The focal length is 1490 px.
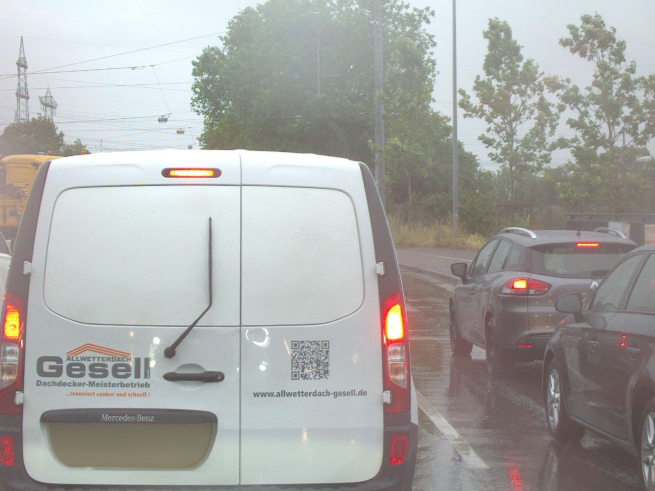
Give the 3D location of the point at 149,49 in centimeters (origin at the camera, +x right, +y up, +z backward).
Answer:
(-68, 75, -573)

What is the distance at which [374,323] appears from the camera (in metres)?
5.86

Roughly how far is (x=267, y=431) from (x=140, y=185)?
107 centimetres

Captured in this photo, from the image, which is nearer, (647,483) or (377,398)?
(377,398)

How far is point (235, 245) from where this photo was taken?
577cm

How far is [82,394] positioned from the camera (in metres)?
5.74

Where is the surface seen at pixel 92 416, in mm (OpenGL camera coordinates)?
(-903, -655, -5726)

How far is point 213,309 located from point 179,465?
61 cm

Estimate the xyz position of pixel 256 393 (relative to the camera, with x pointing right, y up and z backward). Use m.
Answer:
(-0.27, -0.57, -5.77)

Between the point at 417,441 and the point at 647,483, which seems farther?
the point at 647,483

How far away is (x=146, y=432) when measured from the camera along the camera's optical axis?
575 centimetres

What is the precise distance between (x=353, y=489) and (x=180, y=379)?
79 centimetres

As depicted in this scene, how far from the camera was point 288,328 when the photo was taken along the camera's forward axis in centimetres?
578

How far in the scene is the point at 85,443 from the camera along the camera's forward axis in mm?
5798

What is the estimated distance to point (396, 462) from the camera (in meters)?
5.75

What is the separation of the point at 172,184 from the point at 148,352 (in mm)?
648

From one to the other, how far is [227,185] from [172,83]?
46 centimetres

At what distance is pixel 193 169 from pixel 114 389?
907 millimetres

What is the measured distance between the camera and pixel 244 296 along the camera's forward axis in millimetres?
5799

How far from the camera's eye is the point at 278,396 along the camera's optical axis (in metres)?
5.76
